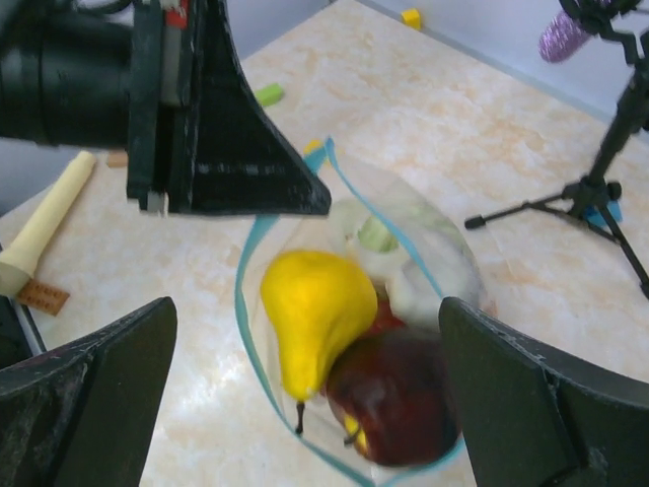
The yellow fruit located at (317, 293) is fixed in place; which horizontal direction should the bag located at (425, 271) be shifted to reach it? Left.
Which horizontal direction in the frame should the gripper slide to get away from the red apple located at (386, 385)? Left.
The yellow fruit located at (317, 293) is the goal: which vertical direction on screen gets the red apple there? Up.
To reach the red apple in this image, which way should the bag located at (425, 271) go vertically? Down.
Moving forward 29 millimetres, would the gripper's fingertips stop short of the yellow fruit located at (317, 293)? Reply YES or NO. YES.
